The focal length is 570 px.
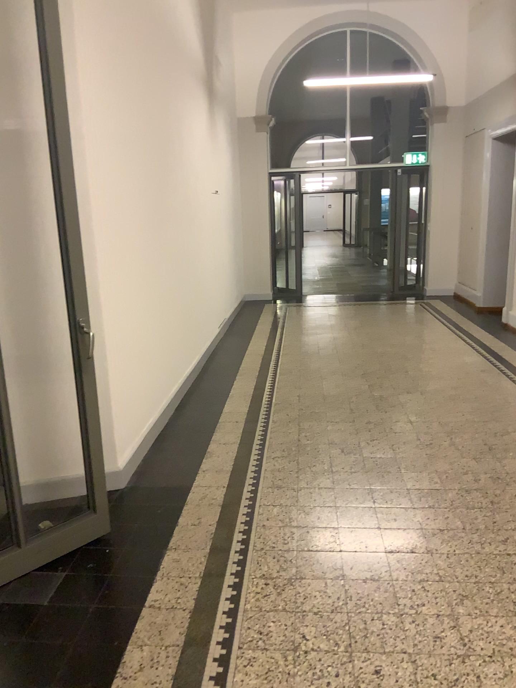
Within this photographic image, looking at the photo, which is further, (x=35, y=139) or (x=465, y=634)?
(x=35, y=139)

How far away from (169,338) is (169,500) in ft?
5.81

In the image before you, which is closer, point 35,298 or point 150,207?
point 35,298

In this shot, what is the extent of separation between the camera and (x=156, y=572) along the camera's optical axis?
2.46m

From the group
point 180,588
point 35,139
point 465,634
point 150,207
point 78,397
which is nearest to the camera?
point 465,634

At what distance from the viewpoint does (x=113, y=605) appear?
2256 mm

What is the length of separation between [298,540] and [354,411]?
1.78 meters

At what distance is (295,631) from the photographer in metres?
2.09

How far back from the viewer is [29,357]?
9.77ft

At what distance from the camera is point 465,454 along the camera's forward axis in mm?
3521

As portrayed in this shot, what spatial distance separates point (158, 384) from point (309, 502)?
5.62ft

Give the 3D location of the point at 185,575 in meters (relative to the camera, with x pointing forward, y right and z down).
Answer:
(2.43, -0.30, 1.02)

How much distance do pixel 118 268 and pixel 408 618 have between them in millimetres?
2362

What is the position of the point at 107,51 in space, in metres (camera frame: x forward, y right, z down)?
(3.21, -0.84, -1.61)

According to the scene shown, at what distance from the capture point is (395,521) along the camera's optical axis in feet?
9.20

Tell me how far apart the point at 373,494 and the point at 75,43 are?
8.96 ft

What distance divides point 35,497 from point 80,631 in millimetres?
1097

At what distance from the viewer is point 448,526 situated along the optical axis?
2742 millimetres

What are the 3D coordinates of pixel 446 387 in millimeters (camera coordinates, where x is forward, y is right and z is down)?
(4816, 1598, 427)

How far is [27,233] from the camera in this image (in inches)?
113

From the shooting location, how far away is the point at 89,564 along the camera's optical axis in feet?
8.29

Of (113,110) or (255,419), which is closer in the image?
(113,110)

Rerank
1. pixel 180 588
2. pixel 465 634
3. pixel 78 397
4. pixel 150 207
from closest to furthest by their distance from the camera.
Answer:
pixel 465 634, pixel 180 588, pixel 78 397, pixel 150 207
